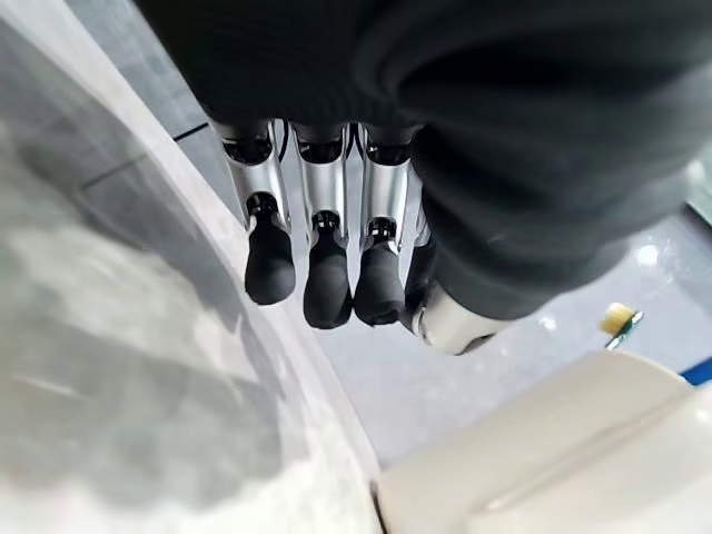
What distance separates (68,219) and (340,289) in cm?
7.9

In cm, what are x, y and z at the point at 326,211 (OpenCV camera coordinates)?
(-1.5, -3.1, 14.1)

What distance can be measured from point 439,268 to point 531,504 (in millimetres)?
130

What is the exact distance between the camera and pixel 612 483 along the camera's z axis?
146 mm

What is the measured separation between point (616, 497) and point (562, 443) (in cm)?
3.2

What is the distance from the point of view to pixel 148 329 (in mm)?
86

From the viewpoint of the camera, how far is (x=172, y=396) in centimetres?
8.3

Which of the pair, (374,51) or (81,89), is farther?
(81,89)

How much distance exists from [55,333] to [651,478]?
0.204m

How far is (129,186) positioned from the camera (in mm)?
115

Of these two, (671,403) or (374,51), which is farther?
(671,403)

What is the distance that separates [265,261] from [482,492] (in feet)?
0.501

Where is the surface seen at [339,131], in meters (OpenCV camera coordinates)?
(-0.008, -0.052, 0.117)

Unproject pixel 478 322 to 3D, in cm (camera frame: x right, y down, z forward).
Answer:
(3.1, 0.9, 9.3)

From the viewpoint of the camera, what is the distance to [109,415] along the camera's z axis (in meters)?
0.063

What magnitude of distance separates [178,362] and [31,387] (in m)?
0.040

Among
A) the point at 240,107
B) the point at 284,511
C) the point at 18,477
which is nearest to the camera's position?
the point at 18,477

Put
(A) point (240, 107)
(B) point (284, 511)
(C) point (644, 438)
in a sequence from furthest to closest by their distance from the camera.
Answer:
1. (C) point (644, 438)
2. (B) point (284, 511)
3. (A) point (240, 107)

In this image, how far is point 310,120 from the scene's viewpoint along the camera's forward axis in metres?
0.066

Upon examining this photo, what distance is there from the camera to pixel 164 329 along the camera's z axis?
9.2cm

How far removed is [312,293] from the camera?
0.425 feet

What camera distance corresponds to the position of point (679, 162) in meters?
0.046

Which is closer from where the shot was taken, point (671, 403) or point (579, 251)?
point (579, 251)
